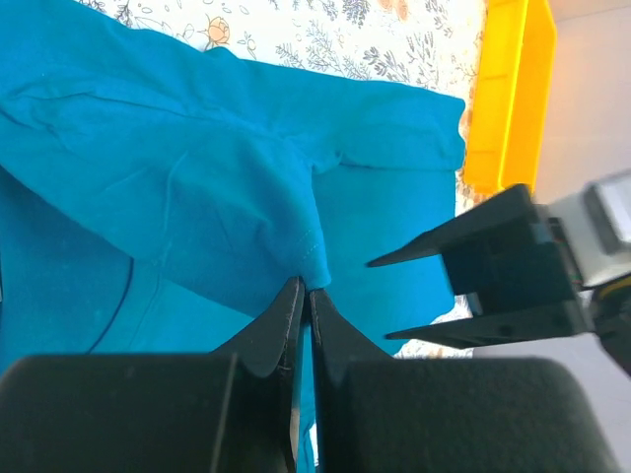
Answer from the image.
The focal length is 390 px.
> Give the 3D distance separating the surface at x=49, y=169 and the surface at x=546, y=336.
A: 426 millimeters
B: 151 millimeters
C: 214 millimeters
D: 302 millimeters
D
> From the camera, how far is the surface at x=503, y=40?
A: 372 millimeters
B: 612 millimeters
B
> Checking: how far is the surface at x=481, y=430 from the surface at x=625, y=112?
A: 921 millimeters
B: 566 millimeters
A
